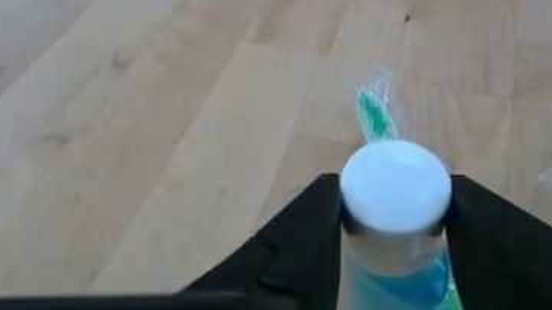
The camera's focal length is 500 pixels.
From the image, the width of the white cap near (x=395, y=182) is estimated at 1.9 centimeters.
